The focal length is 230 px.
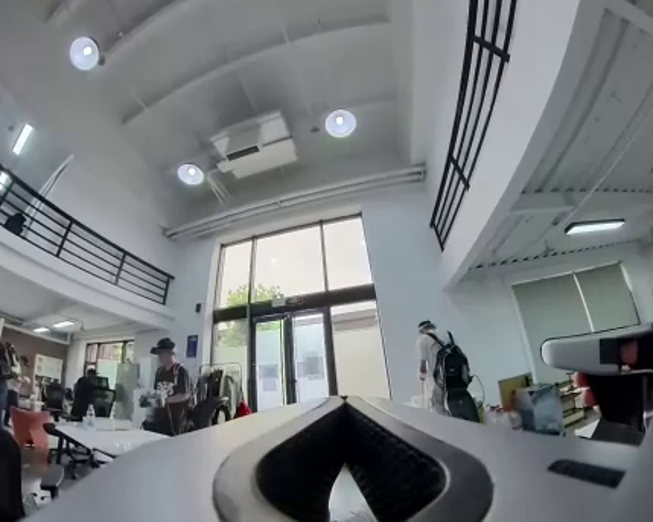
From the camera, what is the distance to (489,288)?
11.844 ft

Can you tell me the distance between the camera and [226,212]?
195.52 inches

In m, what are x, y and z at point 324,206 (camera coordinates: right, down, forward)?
(-0.039, -1.209, 5.012)

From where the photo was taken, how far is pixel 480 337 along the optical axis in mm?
3311

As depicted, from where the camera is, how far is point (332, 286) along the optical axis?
177.02 inches

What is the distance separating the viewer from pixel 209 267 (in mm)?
4977

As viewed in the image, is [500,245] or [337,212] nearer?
[500,245]

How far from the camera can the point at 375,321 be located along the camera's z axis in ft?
13.41

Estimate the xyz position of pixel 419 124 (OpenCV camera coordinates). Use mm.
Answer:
(1586, -2440, 3575)

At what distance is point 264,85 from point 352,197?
111.59 inches

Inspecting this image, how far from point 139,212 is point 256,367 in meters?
4.37

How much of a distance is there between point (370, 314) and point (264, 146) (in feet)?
12.36

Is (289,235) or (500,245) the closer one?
(500,245)

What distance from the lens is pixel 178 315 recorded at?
4.62 m

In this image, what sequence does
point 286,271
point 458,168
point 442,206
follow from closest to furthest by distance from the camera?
point 458,168
point 442,206
point 286,271

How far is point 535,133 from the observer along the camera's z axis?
1.17 m

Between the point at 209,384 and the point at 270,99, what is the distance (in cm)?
546.1

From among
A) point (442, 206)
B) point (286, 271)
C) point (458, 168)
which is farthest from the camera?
point (286, 271)

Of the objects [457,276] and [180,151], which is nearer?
[457,276]

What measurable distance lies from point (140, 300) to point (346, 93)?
18.915 ft

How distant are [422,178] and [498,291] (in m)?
2.73

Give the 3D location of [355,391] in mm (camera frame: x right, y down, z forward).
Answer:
(493, 2303, 3628)

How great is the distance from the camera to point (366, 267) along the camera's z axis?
4511 mm
